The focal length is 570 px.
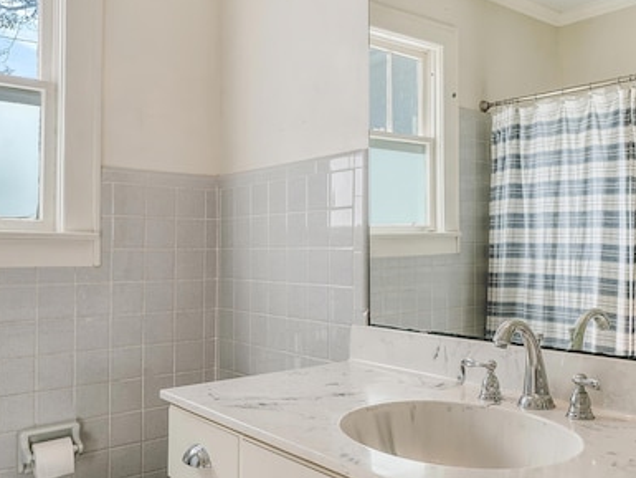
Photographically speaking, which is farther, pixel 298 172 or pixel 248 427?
pixel 298 172

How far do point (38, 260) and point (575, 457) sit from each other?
5.50ft

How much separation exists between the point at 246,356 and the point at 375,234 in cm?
76

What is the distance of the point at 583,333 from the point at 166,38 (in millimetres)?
1781

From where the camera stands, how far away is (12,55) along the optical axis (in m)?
1.93

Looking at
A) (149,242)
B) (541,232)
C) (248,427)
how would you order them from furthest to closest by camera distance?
(149,242) → (541,232) → (248,427)

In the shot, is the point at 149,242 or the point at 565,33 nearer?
the point at 565,33

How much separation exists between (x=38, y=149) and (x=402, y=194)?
1.22m

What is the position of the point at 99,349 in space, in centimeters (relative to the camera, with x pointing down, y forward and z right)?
(37, 198, -72)

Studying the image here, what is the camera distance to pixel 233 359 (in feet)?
6.99

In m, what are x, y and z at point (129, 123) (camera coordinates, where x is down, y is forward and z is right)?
(-0.40, 2.08, -0.65)

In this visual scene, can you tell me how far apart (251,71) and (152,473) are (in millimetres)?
1470

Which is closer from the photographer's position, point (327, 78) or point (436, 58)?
point (436, 58)

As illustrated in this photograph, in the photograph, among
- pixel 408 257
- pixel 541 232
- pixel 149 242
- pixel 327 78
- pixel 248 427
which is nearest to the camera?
pixel 248 427

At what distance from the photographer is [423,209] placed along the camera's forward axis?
1.46 metres

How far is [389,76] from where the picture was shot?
1.56 metres

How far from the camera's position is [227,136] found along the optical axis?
88.1 inches

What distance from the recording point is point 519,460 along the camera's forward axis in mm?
1016

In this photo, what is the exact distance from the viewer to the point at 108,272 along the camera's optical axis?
2006 millimetres

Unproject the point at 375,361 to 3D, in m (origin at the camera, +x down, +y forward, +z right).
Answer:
(0.34, 1.54, 0.16)

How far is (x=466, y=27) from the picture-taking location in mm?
1370

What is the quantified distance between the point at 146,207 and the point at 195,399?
103 cm

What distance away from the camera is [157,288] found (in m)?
2.11
